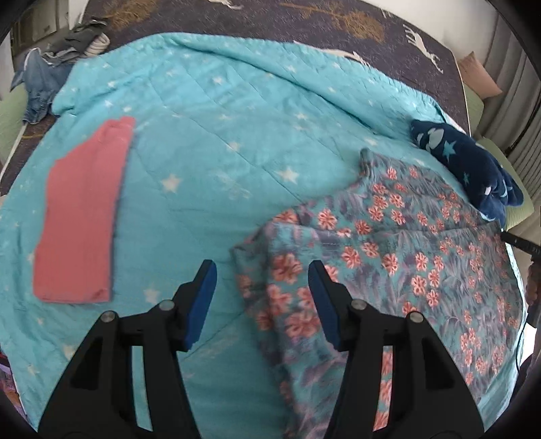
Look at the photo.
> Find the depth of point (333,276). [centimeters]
13.4cm
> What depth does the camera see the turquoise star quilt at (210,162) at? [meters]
0.220m
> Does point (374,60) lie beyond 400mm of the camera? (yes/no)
yes
